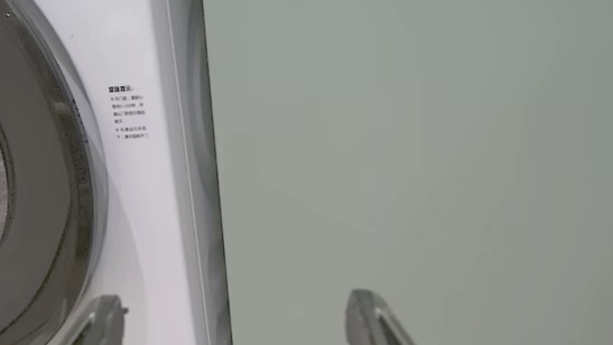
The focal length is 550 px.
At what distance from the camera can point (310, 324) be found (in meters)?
0.552

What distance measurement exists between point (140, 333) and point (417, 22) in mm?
399

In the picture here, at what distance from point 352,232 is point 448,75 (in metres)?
0.160

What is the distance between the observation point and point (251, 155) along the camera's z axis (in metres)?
0.492

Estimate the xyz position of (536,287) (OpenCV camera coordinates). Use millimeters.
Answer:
(217, 111, 545)

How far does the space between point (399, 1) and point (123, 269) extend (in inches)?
13.71

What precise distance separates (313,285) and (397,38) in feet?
0.785

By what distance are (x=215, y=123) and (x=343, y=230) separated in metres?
0.155

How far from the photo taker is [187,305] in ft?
1.752

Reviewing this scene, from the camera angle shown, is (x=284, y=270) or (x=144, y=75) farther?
(x=284, y=270)

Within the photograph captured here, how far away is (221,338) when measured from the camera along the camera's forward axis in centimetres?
63.2

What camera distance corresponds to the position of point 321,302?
21.42 inches

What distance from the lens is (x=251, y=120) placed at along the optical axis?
1.580 feet

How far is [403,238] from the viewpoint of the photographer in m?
0.523

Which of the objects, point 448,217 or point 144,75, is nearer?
point 144,75

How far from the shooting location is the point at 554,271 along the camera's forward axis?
54.0 cm

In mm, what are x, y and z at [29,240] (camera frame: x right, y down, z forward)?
(-262, 64, 484)

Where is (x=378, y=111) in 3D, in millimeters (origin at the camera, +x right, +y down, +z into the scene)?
(60, -50, 484)

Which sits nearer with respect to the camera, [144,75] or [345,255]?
[144,75]

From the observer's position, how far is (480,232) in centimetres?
52.4

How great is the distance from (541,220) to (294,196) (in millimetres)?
224
